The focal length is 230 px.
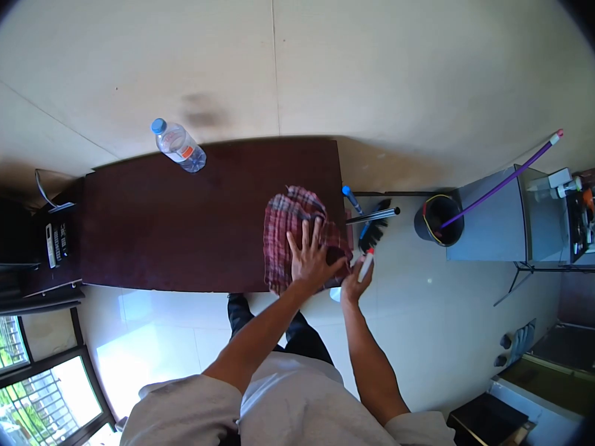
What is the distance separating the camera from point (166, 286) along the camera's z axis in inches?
21.28

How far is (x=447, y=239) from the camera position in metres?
1.228

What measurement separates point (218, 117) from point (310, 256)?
0.404 m

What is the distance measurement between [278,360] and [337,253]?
1.013 feet

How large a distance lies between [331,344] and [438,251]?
3.336 feet

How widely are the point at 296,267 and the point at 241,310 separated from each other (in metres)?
0.704

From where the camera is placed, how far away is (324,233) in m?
0.555

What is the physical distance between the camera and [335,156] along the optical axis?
606 mm

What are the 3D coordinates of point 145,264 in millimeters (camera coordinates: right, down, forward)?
(-441, 118, 552)

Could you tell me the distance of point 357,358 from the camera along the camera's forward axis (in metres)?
0.420

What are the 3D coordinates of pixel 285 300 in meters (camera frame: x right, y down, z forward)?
(-0.024, 0.156, 0.447)

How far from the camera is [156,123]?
0.353 m

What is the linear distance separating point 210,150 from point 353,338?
0.614m

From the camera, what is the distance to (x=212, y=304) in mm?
2066

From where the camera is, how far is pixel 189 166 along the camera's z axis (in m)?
0.566

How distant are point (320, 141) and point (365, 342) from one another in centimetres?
52.1

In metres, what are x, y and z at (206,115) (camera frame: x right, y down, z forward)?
(-0.213, -0.256, 0.471)

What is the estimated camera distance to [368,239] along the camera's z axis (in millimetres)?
1343
